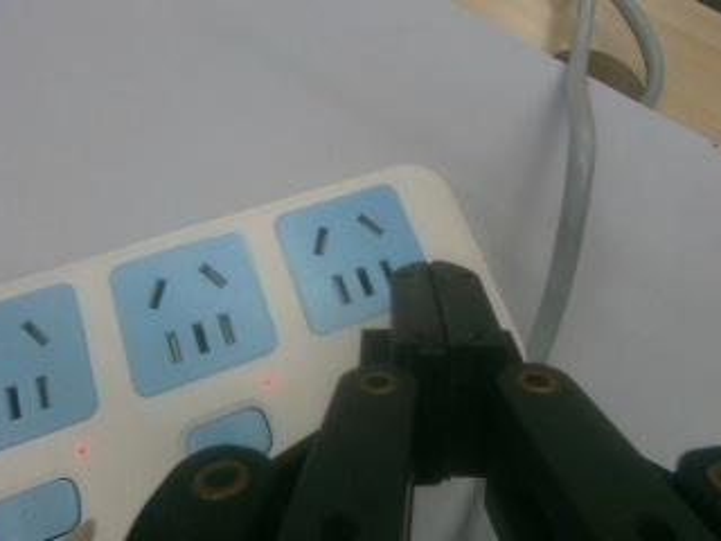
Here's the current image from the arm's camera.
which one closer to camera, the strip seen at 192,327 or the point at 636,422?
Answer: The strip seen at 192,327.
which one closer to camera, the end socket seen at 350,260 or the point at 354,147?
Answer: The end socket seen at 350,260.
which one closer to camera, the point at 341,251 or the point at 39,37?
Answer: The point at 341,251.
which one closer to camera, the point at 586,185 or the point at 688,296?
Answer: The point at 586,185.
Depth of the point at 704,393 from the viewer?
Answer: 15 cm.
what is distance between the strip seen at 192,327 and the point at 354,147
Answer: 9 cm.
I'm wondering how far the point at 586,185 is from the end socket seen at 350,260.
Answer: 7 cm.
